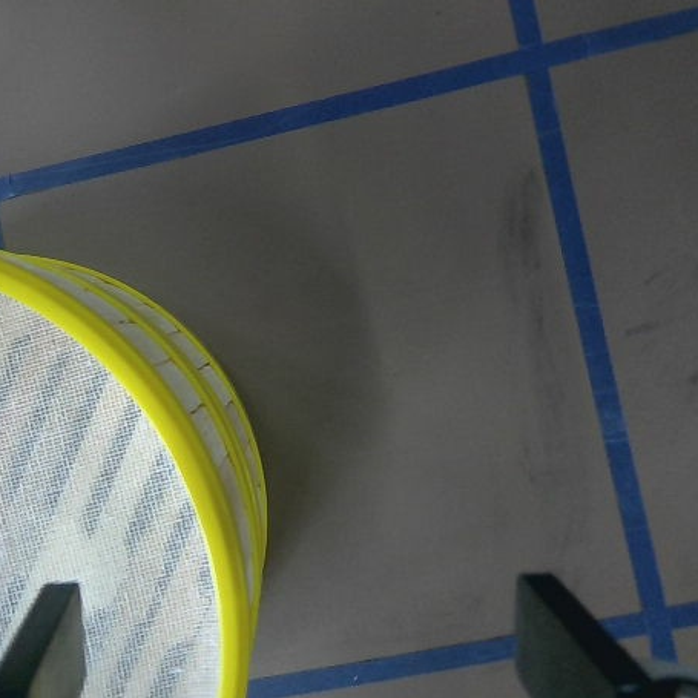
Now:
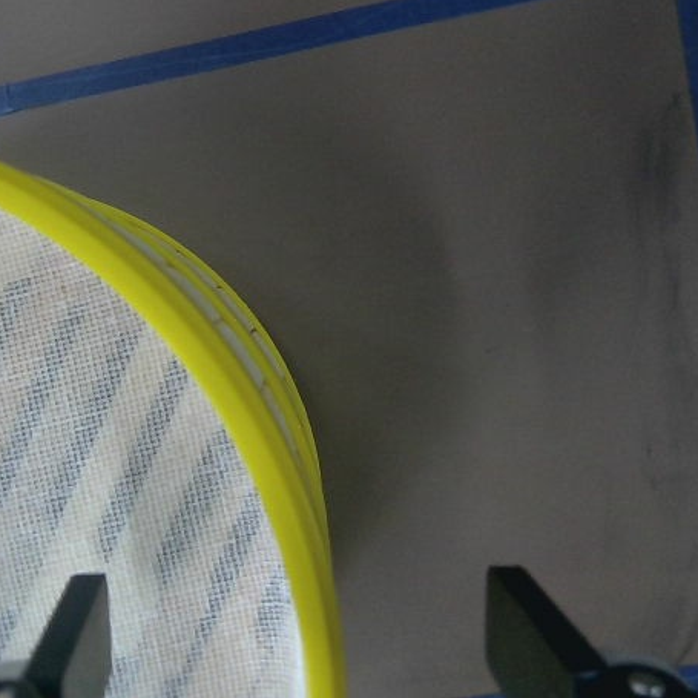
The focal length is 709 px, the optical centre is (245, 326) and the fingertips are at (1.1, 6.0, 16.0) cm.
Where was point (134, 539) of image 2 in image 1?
[109, 521]
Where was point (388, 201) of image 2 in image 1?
[312, 259]
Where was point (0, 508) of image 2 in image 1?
[12, 501]
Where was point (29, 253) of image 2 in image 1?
[28, 317]
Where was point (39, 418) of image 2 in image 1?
[38, 435]
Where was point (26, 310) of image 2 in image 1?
[27, 358]
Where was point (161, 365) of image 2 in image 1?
[124, 395]
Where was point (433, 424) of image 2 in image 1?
[354, 433]
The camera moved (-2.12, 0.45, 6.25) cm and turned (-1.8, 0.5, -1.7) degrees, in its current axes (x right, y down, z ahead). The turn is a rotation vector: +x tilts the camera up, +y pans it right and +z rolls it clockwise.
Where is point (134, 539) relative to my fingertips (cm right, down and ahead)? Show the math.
Same point in image 1: (109, 521)
Lens distortion: small
With the camera's turn undone = (109, 521) rotated by (1.8, -0.5, 1.7) degrees = (98, 493)
Shift in y = 493 - 539 = -46 px
Pixels from centre = 493 - 326 = 167 px
Depth = (focal length · move down - pixels from centre · move ahead) / shift = (709 · 0.45 - 167 · 6.25) / (-46) = (319.05 - 1043.75) / (-46) = -724.7 / (-46) = 15.8 cm
Right of the camera = (x - centre x) · depth / focal length = (134 - 245) · 15.8 / 709 = -2.5 cm
Down from the camera = (y - centre y) · depth / focal length = (539 - 326) · 15.8 / 709 = 4.7 cm
From the fingertips = (right, down, depth) - fingertips = (-2.5, 4.7, 15.8) - (1.1, 6.0, 16.0) = (-3.6, -1.3, -0.2) cm
Between the fingers? maybe
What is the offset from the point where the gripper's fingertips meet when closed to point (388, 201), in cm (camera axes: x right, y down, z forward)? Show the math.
Same point in image 1: (312, 259)
Lens distortion: small
With the camera's turn undone = (312, 259) rotated by (1.8, -0.5, 1.7) degrees = (308, 238)
Shift in x = 308 - 388 = -80 px
Pixels from centre = 308 - 245 = 63 px
Depth = (focal length · move right - pixels from centre · move ahead) / shift = (709 · (-2.12) - 63 · 6.25) / (-80) = (-1503.08 - 393.75) / (-80) = -1896.83 / (-80) = 23.7 cm
Right of the camera = (x - centre x) · depth / focal length = (388 - 245) · 23.7 / 709 = 4.8 cm
Down from the camera = (y - centre y) · depth / focal length = (201 - 326) · 23.7 / 709 = -4.2 cm
From the fingertips = (right, down, depth) - fingertips = (4.8, -4.2, 23.7) - (1.1, 6.0, 16.0) = (3.7, -10.2, 7.7) cm
Between the fingers? no
